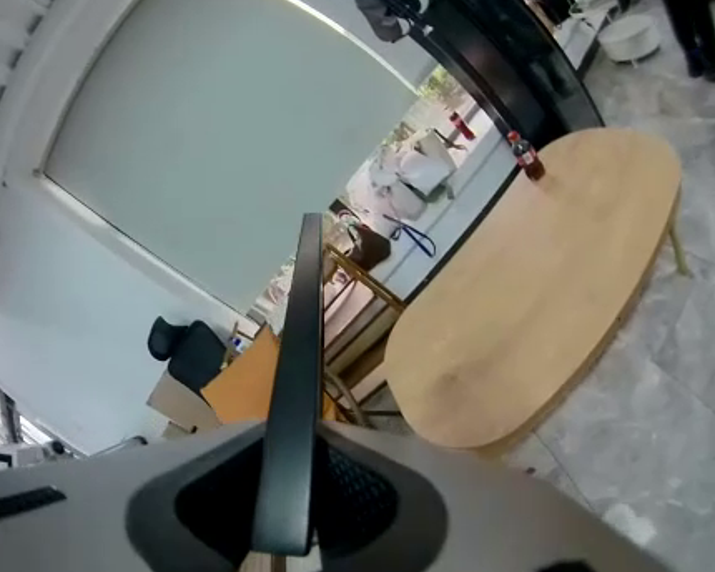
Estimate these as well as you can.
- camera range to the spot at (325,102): 1.21m
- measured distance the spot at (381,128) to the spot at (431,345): 1.23m
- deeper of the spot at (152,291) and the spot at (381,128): The spot at (381,128)
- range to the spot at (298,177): 1.32m
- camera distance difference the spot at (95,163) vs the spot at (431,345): 0.25m
